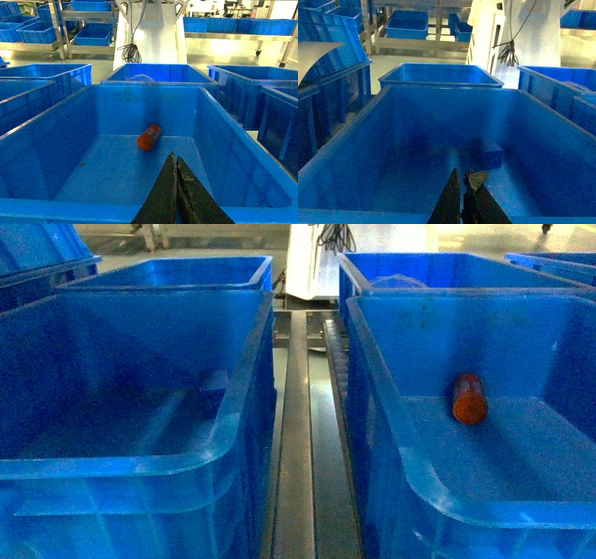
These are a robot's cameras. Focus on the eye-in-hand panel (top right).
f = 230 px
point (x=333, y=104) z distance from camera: 62.3 cm
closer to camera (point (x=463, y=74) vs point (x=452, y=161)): point (x=452, y=161)
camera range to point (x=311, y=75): 53.2 cm
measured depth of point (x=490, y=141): 53.0 cm
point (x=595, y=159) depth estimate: 28.1 cm
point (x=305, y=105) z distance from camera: 46.5 cm
